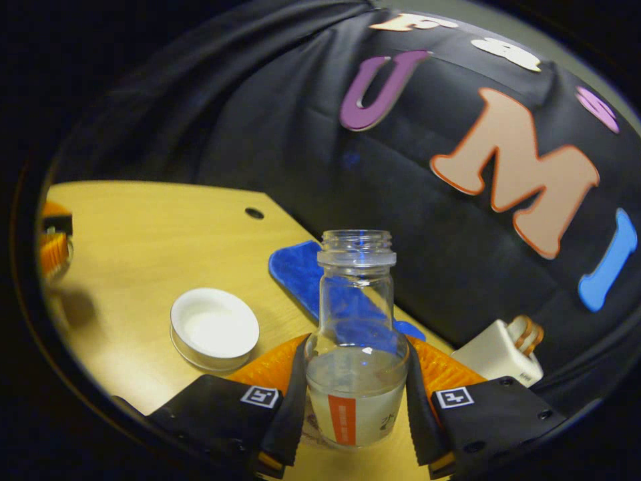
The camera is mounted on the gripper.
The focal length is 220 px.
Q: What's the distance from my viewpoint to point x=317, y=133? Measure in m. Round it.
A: Around 0.56 meters.
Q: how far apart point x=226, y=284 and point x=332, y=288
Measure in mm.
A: Around 285 millimeters.
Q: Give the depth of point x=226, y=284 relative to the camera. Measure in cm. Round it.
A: Around 33 centimeters.
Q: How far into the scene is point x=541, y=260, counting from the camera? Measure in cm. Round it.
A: Around 27 centimeters.
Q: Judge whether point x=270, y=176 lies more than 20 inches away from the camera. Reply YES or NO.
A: YES.
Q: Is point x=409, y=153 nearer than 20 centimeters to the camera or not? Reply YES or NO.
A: NO.
